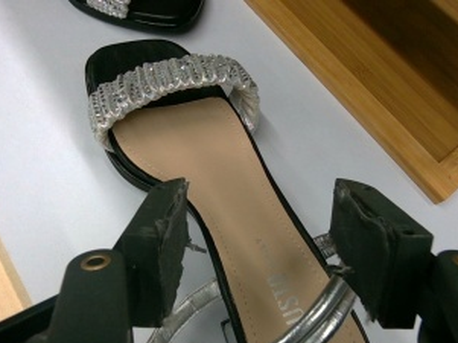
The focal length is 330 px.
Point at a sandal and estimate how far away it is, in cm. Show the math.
Pixel: (169, 16)
Edge pixels: (92, 16), (197, 16)
Size in the image = 197 - 92 = 105 px
True size ≈ 8.0 cm
Distance from the camera = focal length * true size / size in the image = 330 * 8.0 / 105 = 25.1 cm
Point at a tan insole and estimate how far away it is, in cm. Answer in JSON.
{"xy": [183, 141], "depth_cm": 20.1}
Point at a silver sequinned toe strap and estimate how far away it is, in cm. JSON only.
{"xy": [168, 76], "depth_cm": 17.8}
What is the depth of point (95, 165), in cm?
20.3
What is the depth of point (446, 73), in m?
0.287
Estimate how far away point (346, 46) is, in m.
0.278
